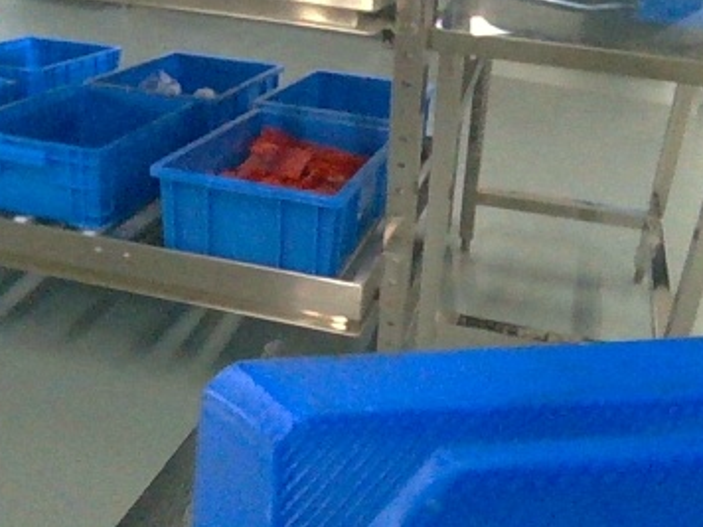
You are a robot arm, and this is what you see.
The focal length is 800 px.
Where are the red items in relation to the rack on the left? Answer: They are inside a bin that sits on the metal rack.
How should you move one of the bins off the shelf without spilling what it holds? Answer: Grip its rim firmly and keep it level.
Which of the two, the blue plastic tray at (x=540, y=516) or the surface at (x=441, y=81), is further from the camera? Answer: the surface at (x=441, y=81)
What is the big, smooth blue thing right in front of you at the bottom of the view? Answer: Part of a blue plastic bin
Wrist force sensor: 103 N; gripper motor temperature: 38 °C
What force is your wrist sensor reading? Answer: Your wrist force sensor is reading 103 N.
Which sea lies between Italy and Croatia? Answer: The Adriatic Sea lies between Italy and Croatia.
How far into the scene is the surface at (x=311, y=308), counting from the camera? Answer: approximately 1.44 metres
